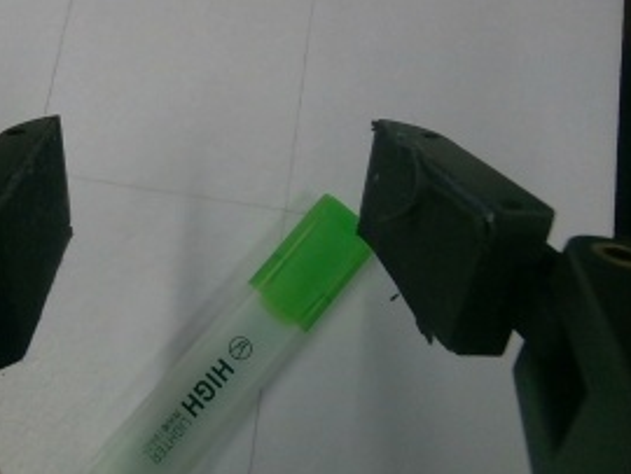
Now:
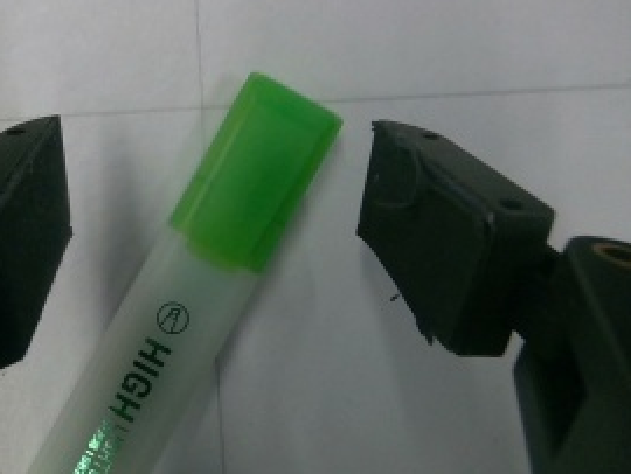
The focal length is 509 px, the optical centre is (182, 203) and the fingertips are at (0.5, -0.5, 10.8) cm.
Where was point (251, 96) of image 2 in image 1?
[322, 210]
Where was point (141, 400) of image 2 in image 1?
[206, 402]
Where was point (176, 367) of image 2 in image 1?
[236, 383]
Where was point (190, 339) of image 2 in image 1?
[250, 365]
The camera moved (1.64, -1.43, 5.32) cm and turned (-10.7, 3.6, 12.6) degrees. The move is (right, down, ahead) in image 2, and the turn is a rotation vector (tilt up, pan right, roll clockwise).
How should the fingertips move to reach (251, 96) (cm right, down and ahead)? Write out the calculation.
Match in image 1: (322, 210)
Lens distortion: small
Without the rotation = (322, 210) rotated by (10.7, -3.6, -12.6) degrees = (278, 88)
Disparity in x = 278 − 251 = 27 px
Pixels from centre = 278 − 182 = 96 px
Depth = (focal length × move right − pixels from centre × move ahead) ÷ disparity = (509 × 1.64 − 96 × 5.32) ÷ 27 = (834.76 − 510.72) ÷ 27 = 324.04 ÷ 27 = 12.0 cm
Right of the camera = (x − centre x) × depth ÷ focal length = (251 − 182) × 12.0 ÷ 509 = 1.6 cm
Down from the camera = (y − centre y) × depth ÷ focal length = (96 − 203) × 12.0 ÷ 509 = -2.5 cm
From the fingertips = (right, down, depth) − fingertips = (1.6, -2.5, 12.0) − (0.5, -0.5, 10.8) = (1.1, -2.0, 1.2) cm
Between the fingers? no
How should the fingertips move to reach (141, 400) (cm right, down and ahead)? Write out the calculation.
Match in image 1: (206, 402)
Lens distortion: small
Without the rotation = (206, 402) rotated by (10.7, -3.6, -12.6) degrees = (204, 293)
Disparity in y = 293 − 400 = -107 px
Pixels from centre = 293 − 203 = 90 px
Depth = (focal length × move down − pixels from centre × move ahead) ÷ disparity = (509 × (-1.43) − 90 × 5.32) ÷ (-107) = (-727.87 − 478.8) ÷ (-107) = -1206.67 ÷ (-107) = 11.3 cm
Right of the camera = (x − centre x) × depth ÷ focal length = (141 − 182) × 11.3 ÷ 509 = -0.9 cm
Down from the camera = (y − centre y) × depth ÷ focal length = (400 − 203) × 11.3 ÷ 509 = 4.4 cm
From the fingertips = (right, down, depth) − fingertips = (-0.9, 4.4, 11.3) − (0.5, -0.5, 10.8) = (-1.4, 4.9, 0.5) cm
Between the fingers? no
